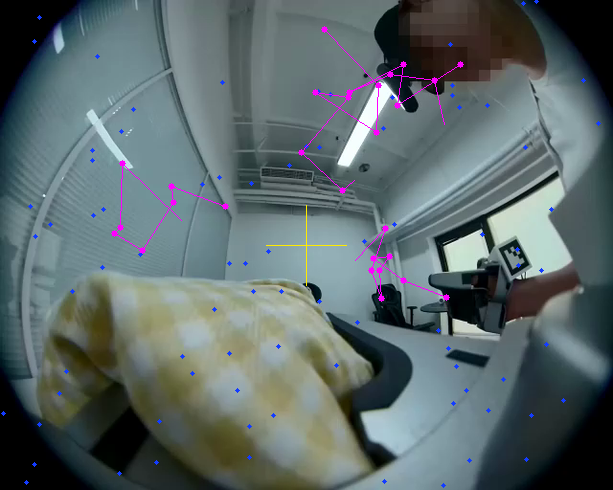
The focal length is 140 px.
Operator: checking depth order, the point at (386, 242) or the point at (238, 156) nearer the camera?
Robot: point at (238, 156)
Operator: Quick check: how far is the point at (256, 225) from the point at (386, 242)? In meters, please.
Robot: 2.71
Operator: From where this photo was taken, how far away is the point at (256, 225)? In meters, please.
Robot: 2.73
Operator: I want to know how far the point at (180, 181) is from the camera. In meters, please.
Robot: 0.93
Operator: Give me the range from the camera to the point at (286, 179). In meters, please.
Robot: 2.30
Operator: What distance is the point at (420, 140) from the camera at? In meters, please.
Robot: 1.85
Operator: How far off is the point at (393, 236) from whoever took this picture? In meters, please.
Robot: 2.54
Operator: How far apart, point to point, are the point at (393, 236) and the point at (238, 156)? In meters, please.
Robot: 3.29
